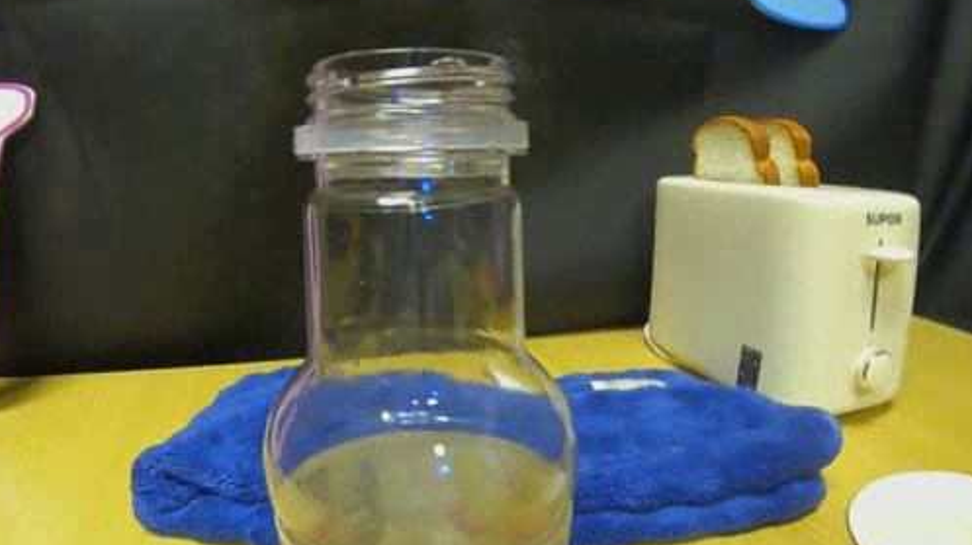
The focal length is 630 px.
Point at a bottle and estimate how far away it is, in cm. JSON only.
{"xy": [423, 430], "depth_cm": 9.3}
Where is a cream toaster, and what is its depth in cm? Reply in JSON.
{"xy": [779, 313], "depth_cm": 32.9}
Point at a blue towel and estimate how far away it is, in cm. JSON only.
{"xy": [701, 456], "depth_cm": 25.5}
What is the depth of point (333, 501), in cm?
9.3
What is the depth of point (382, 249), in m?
0.089
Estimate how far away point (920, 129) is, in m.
0.557
